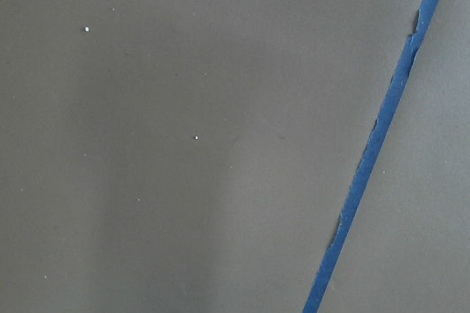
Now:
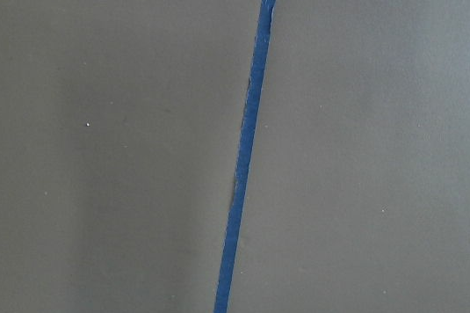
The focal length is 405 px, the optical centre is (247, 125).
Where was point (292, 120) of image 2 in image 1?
[412, 171]
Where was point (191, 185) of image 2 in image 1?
[291, 218]
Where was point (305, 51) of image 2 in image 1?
[441, 101]
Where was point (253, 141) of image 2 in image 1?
[366, 184]
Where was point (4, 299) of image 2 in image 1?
[75, 298]
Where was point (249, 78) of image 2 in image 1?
[376, 119]
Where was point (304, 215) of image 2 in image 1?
[402, 269]
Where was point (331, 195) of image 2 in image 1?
[435, 253]
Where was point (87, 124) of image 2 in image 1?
[195, 137]
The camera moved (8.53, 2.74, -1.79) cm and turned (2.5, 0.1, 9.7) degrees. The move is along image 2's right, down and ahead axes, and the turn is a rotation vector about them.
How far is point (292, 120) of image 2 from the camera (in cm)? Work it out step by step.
Match in image 1: (412, 171)
Lens distortion: small
With the camera's turn undone = (412, 171) rotated by (-2.5, -0.1, -9.7) degrees = (419, 160)
Parallax in x = 419 - 292 = 127 px
Pixels from centre = 419 - 247 = 172 px
Depth = (focal length * move right - pixels from centre * move ahead) / parallax = (405 * 8.53 - 172 * (-1.79)) / 127 = (3454.65 - (-307.88)) / 127 = 3762.53 / 127 = 29.6 cm
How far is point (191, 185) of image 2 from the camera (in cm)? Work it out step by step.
Match in image 1: (291, 218)
Lens distortion: small
With the camera's turn undone = (291, 218) rotated by (-2.5, -0.1, -9.7) degrees = (307, 228)
Parallax in x = 307 - 191 = 116 px
Pixels from centre = 307 - 247 = 60 px
Depth = (focal length * move right - pixels from centre * move ahead) / parallax = (405 * 8.53 - 60 * (-1.79)) / 116 = (3454.65 - (-107.4)) / 116 = 3562.05 / 116 = 30.7 cm
